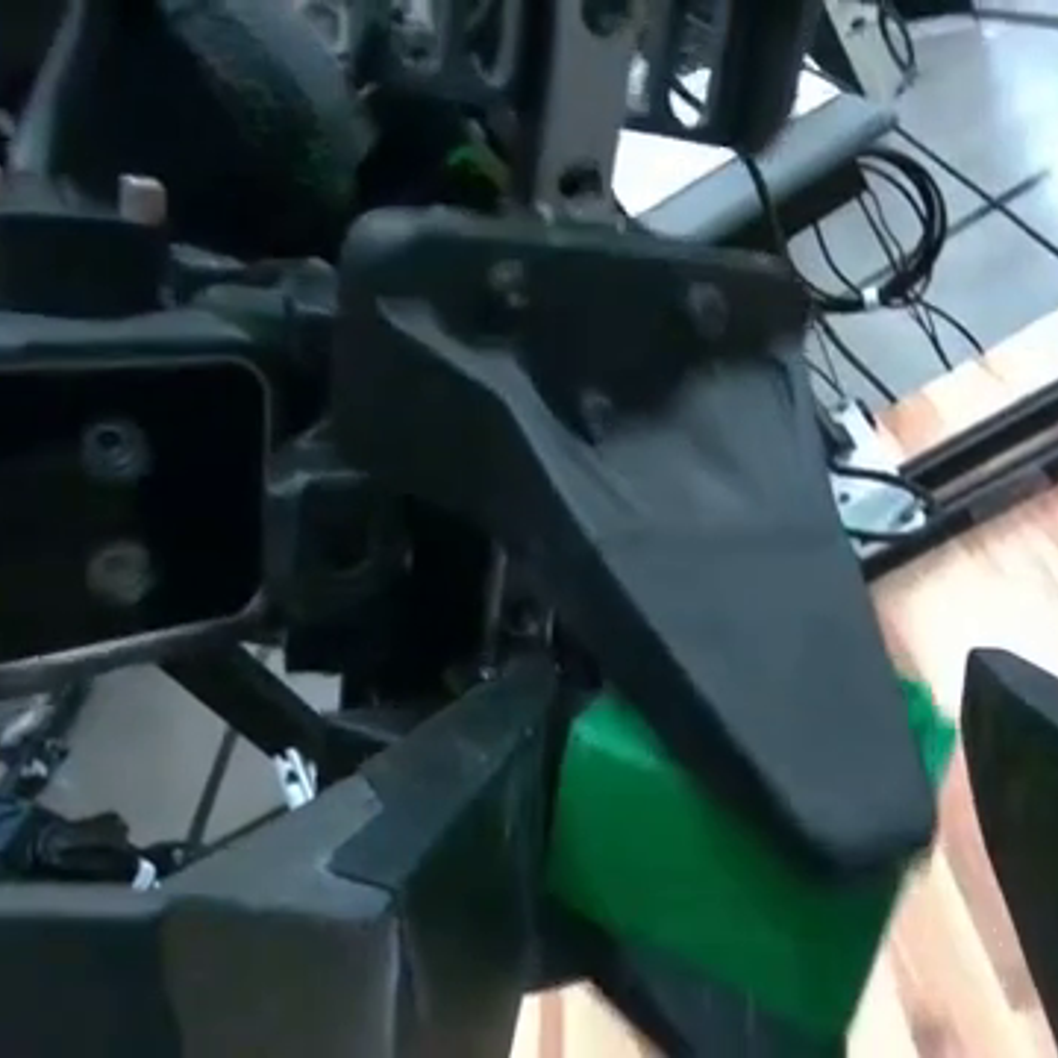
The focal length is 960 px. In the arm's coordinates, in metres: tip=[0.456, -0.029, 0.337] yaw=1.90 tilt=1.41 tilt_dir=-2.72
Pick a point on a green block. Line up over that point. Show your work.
Green block: pixel (665, 868)
Going straight down, the gripper lands at: (755, 699)
Offset right in the picture ≈ -0.008 m
Offset up in the picture ≈ -0.025 m
Picture right, in the arm's axes = (cos(yaw), sin(yaw)) = (cos(1.90), sin(1.90)) = (-0.323, 0.946)
Picture up, in the arm's axes = (-sin(yaw), cos(yaw)) = (-0.946, -0.323)
Move = offset right × picture right + offset up × picture up = -0.008 × (-0.323, 0.946) + (-0.025) × (-0.946, -0.323) = (0.026, 0.001) m
Target = tip + move = (0.456, -0.029) + (0.026, 0.001) = (0.482, -0.028) m
Length of the move = √(0.026² + 0.001²) = 0.026 m
Already lined up (within 0.02 m)? 0.026 ≥ 0.02, so no
